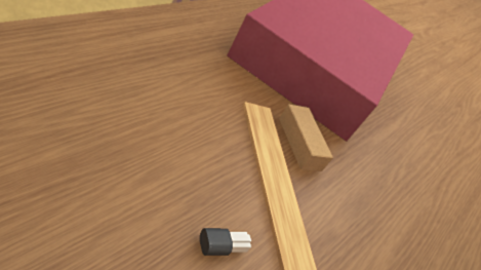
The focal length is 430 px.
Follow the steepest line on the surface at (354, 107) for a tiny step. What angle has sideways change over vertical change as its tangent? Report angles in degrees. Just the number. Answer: 0
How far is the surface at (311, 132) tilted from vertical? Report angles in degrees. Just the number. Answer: 90
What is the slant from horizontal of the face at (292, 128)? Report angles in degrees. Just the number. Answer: 89
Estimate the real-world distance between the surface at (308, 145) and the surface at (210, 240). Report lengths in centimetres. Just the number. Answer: 14.6
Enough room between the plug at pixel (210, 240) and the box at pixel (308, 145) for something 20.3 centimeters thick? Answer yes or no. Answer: No.
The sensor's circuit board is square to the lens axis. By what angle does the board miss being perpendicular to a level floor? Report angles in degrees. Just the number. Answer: 37
